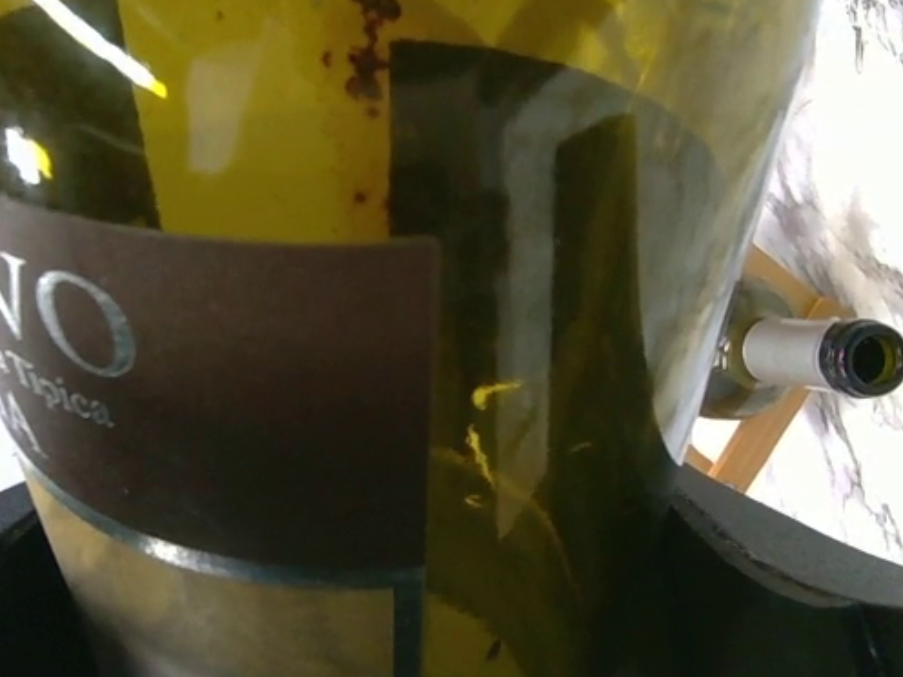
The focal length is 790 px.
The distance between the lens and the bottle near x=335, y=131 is 4.7 centimeters.
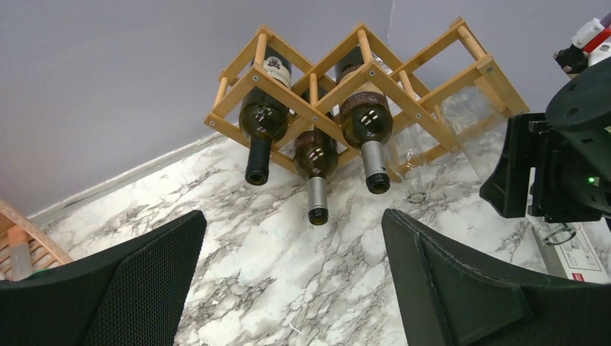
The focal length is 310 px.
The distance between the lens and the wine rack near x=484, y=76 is 40.6 centimeters.
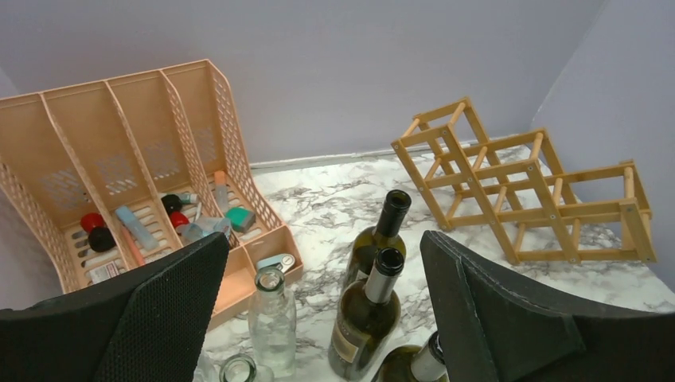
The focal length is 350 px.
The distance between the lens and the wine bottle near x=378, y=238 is 43.1 centimeters.
